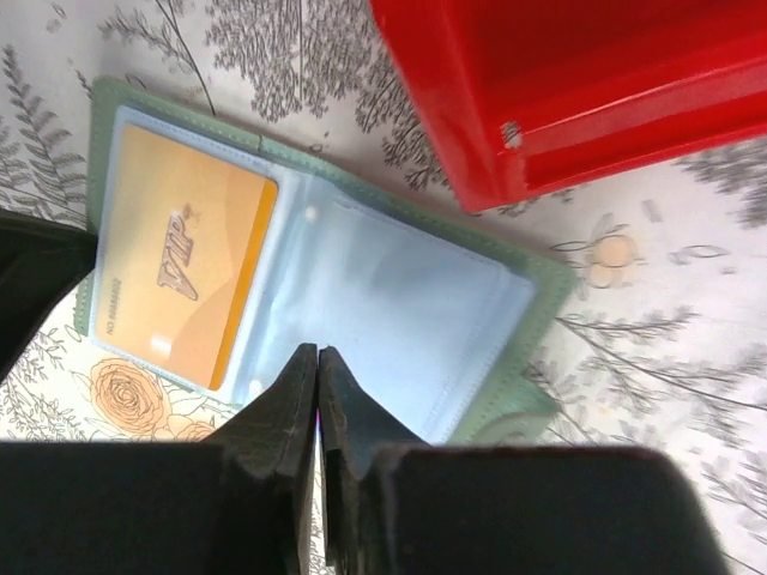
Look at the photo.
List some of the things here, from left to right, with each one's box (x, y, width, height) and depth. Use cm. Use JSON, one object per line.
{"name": "green card holder", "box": [74, 78, 501, 366], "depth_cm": 16.9}
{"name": "gold VIP card", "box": [92, 126, 185, 265], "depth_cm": 17.2}

